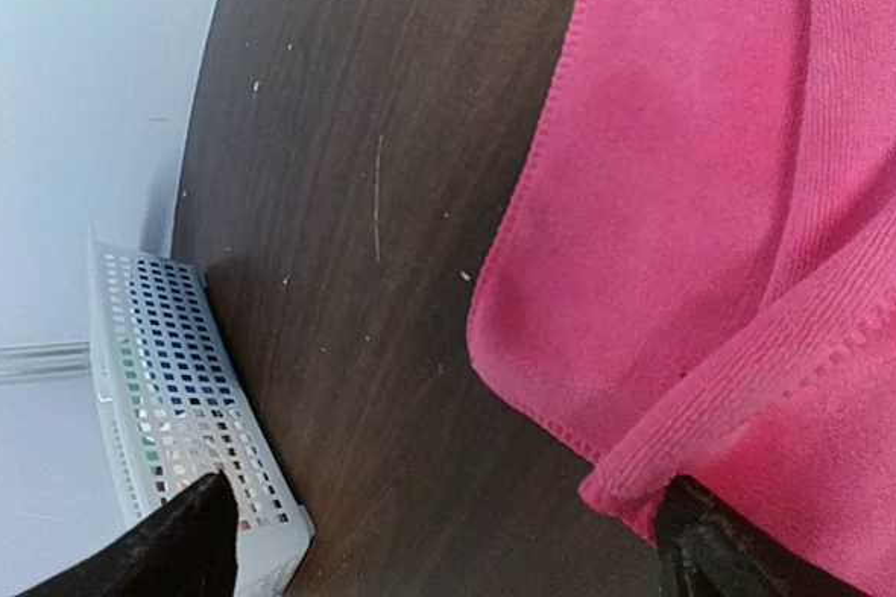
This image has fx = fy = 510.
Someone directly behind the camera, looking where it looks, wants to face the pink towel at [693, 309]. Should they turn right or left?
Right.
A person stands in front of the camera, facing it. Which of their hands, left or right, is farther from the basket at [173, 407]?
Left.
